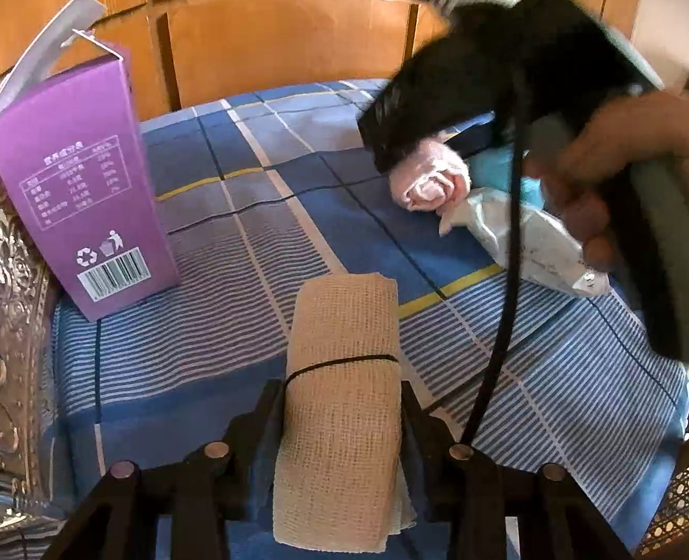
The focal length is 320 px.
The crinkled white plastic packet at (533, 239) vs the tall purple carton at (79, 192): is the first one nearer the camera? nope
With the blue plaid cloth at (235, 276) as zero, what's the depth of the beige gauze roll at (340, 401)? -69 millimeters
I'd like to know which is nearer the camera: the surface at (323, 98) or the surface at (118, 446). the surface at (118, 446)
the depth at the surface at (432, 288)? 170 millimeters
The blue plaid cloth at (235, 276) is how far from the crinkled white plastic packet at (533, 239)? 168 millimeters
